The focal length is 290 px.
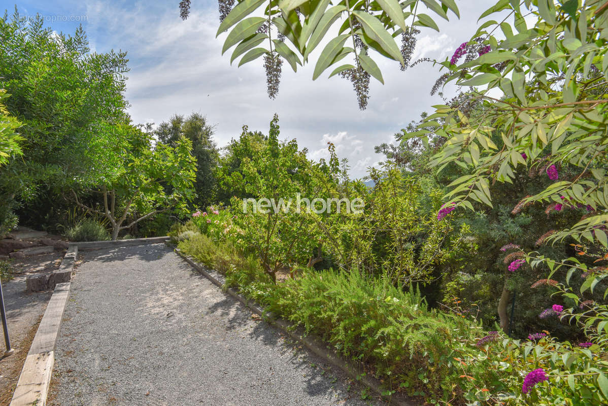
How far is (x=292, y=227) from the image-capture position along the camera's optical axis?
4570 mm

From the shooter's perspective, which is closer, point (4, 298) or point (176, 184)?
point (4, 298)

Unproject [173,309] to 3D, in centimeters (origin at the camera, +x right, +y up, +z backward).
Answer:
(-184, -151, -409)

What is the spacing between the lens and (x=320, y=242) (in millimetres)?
4855

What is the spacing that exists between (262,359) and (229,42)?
2.93m

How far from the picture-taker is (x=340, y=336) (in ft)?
8.69

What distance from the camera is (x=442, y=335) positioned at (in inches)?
89.5

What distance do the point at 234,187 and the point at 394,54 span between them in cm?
507

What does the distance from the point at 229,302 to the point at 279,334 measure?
4.20 ft

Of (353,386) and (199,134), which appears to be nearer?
(353,386)

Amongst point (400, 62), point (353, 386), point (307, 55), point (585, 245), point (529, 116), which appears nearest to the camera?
point (400, 62)

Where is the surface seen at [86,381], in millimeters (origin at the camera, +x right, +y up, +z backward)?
(-1892, -1557, -2516)

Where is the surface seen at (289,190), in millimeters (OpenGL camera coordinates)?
(-222, 190, -4430)

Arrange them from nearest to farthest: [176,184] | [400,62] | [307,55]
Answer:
[400,62] → [307,55] → [176,184]

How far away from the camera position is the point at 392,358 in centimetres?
243

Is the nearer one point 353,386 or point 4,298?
point 353,386

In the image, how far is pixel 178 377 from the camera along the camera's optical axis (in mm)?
2580

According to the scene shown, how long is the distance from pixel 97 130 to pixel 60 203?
4.47 meters

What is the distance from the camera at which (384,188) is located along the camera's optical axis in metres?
3.82

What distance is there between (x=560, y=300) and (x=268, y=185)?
439cm

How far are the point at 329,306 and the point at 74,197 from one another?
385 inches

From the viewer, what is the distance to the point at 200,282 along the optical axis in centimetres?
524

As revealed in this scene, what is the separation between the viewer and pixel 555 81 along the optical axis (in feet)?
5.15
